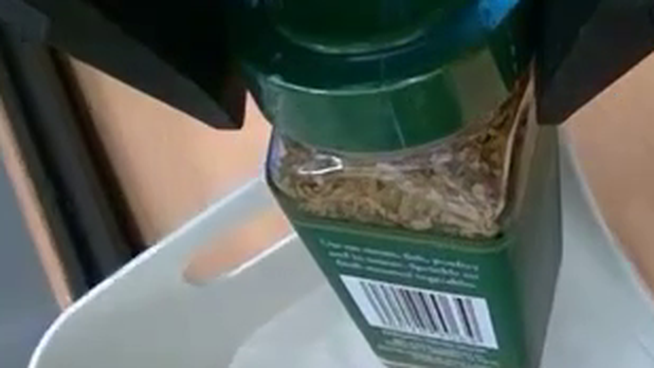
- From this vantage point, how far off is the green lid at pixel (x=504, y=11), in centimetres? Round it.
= 8
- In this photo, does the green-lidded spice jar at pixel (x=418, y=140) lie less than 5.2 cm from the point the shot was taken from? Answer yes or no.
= no
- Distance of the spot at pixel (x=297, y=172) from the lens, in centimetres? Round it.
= 11
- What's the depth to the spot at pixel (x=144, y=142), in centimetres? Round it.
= 26
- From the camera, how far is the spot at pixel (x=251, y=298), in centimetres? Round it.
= 21
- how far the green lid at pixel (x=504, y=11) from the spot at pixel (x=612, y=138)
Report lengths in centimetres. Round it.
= 15
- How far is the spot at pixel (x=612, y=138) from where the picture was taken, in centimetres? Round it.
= 21
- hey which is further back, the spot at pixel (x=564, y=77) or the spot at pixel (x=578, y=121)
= spot at pixel (x=578, y=121)
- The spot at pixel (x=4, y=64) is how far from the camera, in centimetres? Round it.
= 27
